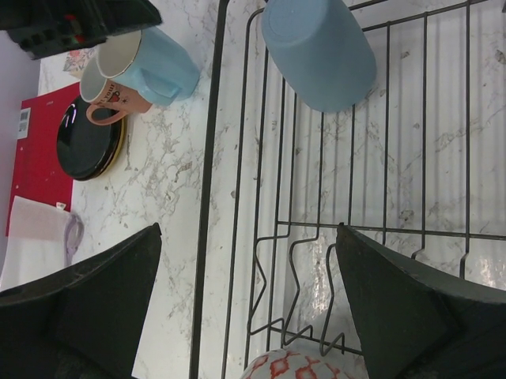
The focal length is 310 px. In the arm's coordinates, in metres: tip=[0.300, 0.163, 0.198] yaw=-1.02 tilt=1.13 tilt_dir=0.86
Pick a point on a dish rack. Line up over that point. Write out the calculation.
Dish rack: pixel (383, 191)
Going straight down, the gripper lands at: (349, 237)
Offset right in the image ≈ 0.035 m
Offset up in the image ≈ 0.043 m
Image right, in the arm's axes = (cos(yaw), sin(yaw)) = (cos(-1.02), sin(-1.02)) = (0.523, -0.852)
Image up, in the arm's axes = (-sin(yaw), cos(yaw)) = (0.852, 0.523)
Move = offset right × image right + offset up × image up = 0.035 × (0.523, -0.852) + 0.043 × (0.852, 0.523) = (0.055, -0.007) m
Goal = tip + move = (0.300, 0.163) + (0.055, -0.007) = (0.355, 0.156) m
Distance to move = √(0.055² + (-0.007)²) = 0.055 m
Lined up before moving (within 0.02 m)? 0.055 ≥ 0.02, so no
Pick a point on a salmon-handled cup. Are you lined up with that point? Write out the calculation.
Salmon-handled cup: pixel (99, 91)
Going straight down, the gripper lands at: (349, 237)
Offset right in the image ≈ -0.312 m
Offset up in the image ≈ 0.205 m
Image right, in the arm's axes = (cos(yaw), sin(yaw)) = (cos(-1.02), sin(-1.02)) = (0.523, -0.852)
Image up, in the arm's axes = (-sin(yaw), cos(yaw)) = (0.852, 0.523)
Move = offset right × image right + offset up × image up = -0.312 × (0.523, -0.852) + 0.205 × (0.852, 0.523) = (0.011, 0.373) m
Goal = tip + move = (0.300, 0.163) + (0.011, 0.373) = (0.311, 0.536) m
Distance to move = √(0.011² + 0.373²) = 0.373 m
Lined up (within 0.02 m)? 0.373 ≥ 0.02, so no
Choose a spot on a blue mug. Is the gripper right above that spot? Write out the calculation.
Blue mug: pixel (145, 61)
Going straight down, the gripper lands at: (349, 237)
Offset right in the image ≈ -0.188 m
Offset up in the image ≈ 0.198 m
Image right, in the arm's axes = (cos(yaw), sin(yaw)) = (cos(-1.02), sin(-1.02)) = (0.523, -0.852)
Image up, in the arm's axes = (-sin(yaw), cos(yaw)) = (0.852, 0.523)
Move = offset right × image right + offset up × image up = -0.188 × (0.523, -0.852) + 0.198 × (0.852, 0.523) = (0.070, 0.264) m
Goal = tip + move = (0.300, 0.163) + (0.070, 0.264) = (0.370, 0.427) m
Distance to move = √(0.070² + 0.264²) = 0.273 m
Lined up (within 0.02 m)? 0.273 ≥ 0.02, so no
